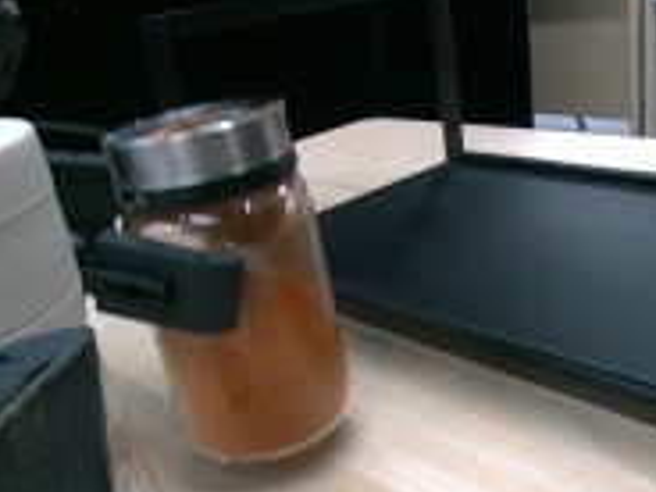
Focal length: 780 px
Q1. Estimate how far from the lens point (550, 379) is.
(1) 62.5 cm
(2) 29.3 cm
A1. 2

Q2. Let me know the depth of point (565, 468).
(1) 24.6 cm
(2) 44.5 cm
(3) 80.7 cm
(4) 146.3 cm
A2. 1

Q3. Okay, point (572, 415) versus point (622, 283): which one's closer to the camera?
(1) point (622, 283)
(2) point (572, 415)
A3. 2

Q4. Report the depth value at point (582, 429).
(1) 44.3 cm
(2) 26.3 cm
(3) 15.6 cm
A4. 2

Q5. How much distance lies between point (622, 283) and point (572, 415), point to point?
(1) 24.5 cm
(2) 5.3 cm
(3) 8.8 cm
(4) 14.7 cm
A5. 3

